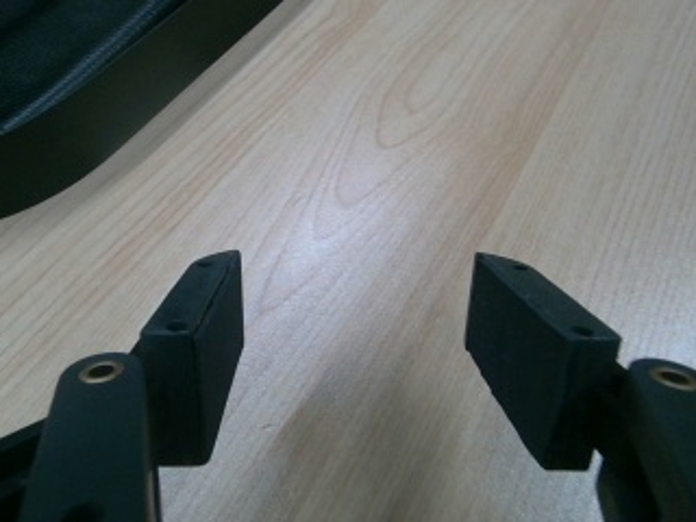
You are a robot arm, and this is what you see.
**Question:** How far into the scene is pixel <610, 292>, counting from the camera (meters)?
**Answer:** 0.138 m

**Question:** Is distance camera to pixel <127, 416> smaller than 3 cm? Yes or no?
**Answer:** no

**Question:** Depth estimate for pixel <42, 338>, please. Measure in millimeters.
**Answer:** 138 mm

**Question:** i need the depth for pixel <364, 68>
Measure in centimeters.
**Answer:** 19.8 cm

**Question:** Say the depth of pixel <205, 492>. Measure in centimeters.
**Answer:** 11.4 cm

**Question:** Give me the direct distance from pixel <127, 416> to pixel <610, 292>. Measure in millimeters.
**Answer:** 130 mm

